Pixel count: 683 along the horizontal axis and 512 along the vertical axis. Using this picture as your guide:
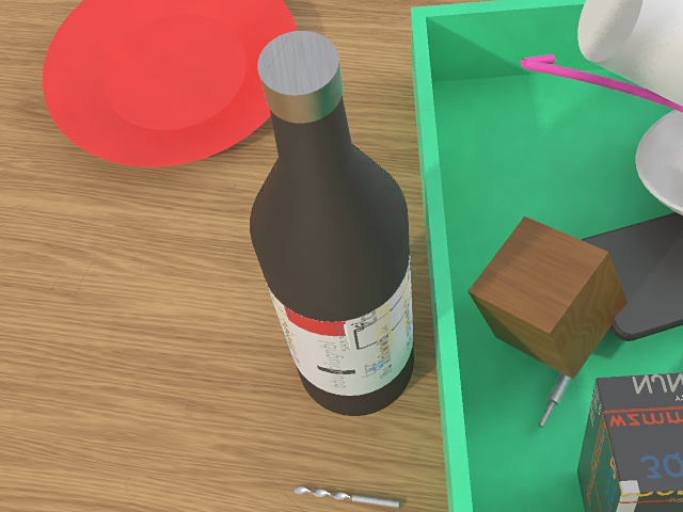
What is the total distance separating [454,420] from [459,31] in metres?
0.289

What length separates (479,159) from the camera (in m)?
0.665

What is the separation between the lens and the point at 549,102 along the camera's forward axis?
0.682 m

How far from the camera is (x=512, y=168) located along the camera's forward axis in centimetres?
65.9

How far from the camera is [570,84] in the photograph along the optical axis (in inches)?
27.10

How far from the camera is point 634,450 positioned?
45.4 centimetres

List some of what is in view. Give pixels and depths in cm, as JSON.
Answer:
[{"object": "plate", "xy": [160, 77], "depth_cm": 72.3}, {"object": "cube", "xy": [550, 296], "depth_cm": 52.4}, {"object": "bottle", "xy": [332, 237], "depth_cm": 40.4}]

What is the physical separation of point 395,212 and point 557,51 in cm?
31.0

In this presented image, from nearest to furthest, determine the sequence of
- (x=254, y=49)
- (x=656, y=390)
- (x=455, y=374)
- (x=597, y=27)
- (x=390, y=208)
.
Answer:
(x=390, y=208) < (x=656, y=390) < (x=455, y=374) < (x=597, y=27) < (x=254, y=49)

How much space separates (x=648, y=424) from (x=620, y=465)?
2.9cm

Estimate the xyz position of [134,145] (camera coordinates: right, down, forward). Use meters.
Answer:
(-0.153, -0.082, 0.684)

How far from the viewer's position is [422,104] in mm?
603

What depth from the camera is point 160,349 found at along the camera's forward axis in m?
0.620

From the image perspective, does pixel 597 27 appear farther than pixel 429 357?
No

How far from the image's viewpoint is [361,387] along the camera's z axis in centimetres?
54.1

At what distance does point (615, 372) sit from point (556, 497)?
0.293 ft

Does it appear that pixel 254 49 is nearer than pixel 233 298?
No

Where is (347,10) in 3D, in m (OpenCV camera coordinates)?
(0.005, -0.198, 0.744)
